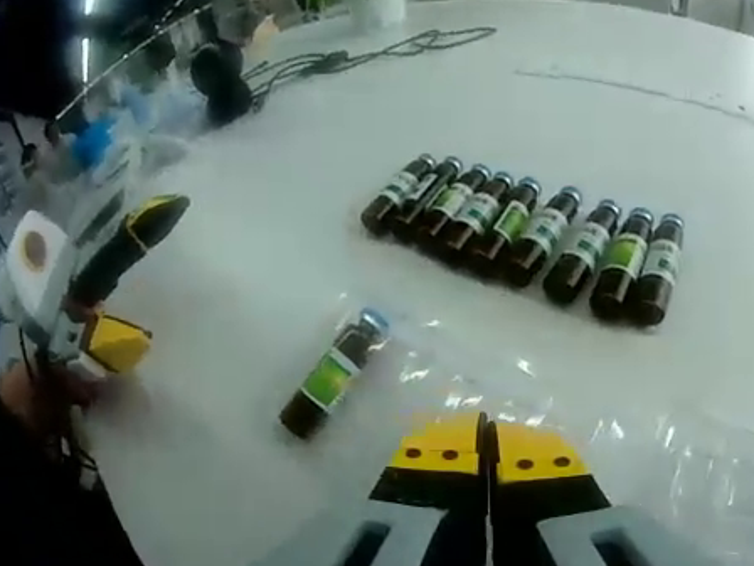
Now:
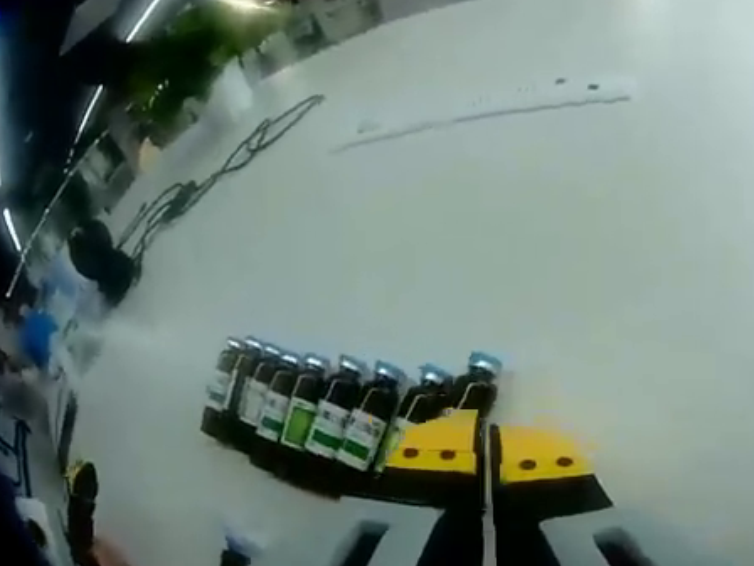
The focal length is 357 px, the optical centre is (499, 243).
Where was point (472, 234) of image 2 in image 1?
[649, 155]
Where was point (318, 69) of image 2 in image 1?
[487, 10]
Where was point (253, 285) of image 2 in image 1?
[434, 133]
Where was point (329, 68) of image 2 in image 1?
[499, 12]
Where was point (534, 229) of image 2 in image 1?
[693, 168]
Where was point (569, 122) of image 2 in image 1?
[716, 119]
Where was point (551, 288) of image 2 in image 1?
[704, 201]
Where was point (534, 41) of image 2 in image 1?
[688, 58]
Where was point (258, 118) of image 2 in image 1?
[422, 28]
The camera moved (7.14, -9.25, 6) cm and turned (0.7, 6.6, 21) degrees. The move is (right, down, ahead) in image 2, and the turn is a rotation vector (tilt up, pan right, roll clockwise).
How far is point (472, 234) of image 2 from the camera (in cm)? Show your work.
In image 1: (649, 155)
Lens distortion: too large to triangulate
Estimated depth ~ 20.5 cm
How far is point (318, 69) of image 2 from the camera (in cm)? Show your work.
In image 1: (487, 10)
Lens distortion: too large to triangulate
Estimated depth ~ 59.7 cm
